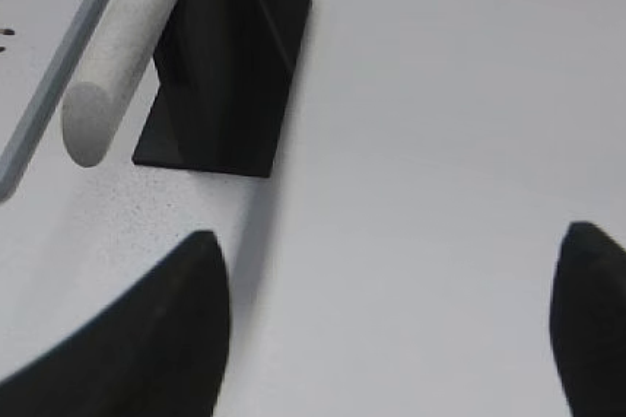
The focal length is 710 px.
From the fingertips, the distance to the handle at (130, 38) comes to 0.191 m.
